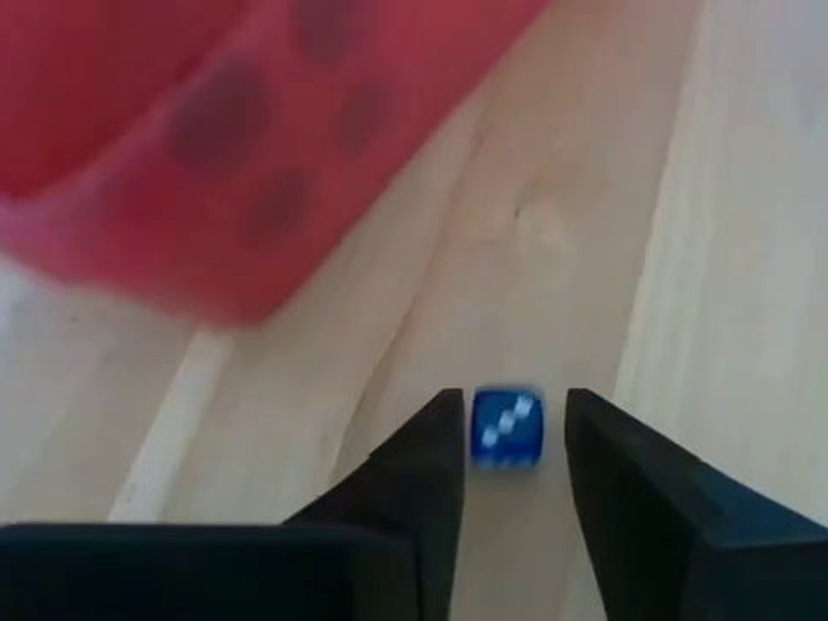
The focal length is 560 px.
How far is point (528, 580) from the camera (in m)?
0.112
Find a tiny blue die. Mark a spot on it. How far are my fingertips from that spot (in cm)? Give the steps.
Where the fingertips would meet: at (509, 415), depth ≈ 11.0 cm
Tiny blue die: at (506, 430), depth ≈ 10.6 cm
Ahead = object depth - fingertip depth = 10.6 - 11.0 = -0.4 cm
Right of the fingertips ≈ -0.1 cm
Down from the fingertips ≈ 0.2 cm
Total distance = √(ahead² + right² + down²) = √((-0.4)² + (-0.1)² + 0.2²) = 0.5 cm
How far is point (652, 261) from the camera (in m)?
0.136
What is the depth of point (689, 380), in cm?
12.5
